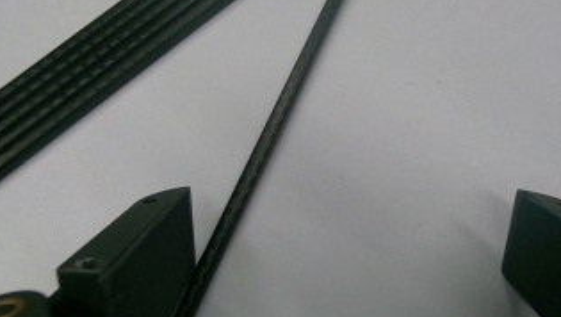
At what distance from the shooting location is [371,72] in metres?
0.13

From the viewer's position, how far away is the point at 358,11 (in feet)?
0.47

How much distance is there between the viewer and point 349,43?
0.14 m

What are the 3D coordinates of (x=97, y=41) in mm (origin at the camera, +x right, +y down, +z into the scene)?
(-63, -40, 140)

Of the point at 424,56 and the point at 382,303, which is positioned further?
the point at 424,56

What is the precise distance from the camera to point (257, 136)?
123 mm

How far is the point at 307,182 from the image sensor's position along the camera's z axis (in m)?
0.12

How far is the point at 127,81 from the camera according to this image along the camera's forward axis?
0.14 meters

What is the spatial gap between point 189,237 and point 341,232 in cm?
4.3

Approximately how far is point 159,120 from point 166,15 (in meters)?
0.04

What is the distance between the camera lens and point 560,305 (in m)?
0.07

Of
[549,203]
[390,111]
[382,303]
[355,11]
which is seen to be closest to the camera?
[549,203]

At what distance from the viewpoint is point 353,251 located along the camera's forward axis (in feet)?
0.34

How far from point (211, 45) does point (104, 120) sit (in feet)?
0.14

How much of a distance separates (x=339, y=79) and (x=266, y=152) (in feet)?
0.12

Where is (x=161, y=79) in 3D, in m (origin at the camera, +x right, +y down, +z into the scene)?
(-0.040, -0.026, 0.135)

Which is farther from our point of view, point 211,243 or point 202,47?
point 202,47

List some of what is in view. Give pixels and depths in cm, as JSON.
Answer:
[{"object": "single black rod", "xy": [268, 134], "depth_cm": 12.2}]
